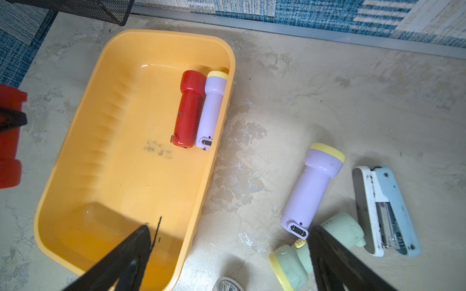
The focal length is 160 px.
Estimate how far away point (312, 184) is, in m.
0.223
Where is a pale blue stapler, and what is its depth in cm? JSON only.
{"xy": [384, 219], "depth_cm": 21.0}
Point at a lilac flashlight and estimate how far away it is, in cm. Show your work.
Position in the image: (324, 159)
Endpoints: (290, 232), (331, 146)
Span in pixels = sqrt((331 - 290)^2 + (232 - 146)^2) = 95 px
Actual span: about 11.9 cm
Depth = focal length * actual span / span in pixels = 160 * 11.9 / 95 = 20.0 cm
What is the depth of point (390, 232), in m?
0.207
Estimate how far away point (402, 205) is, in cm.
20.5
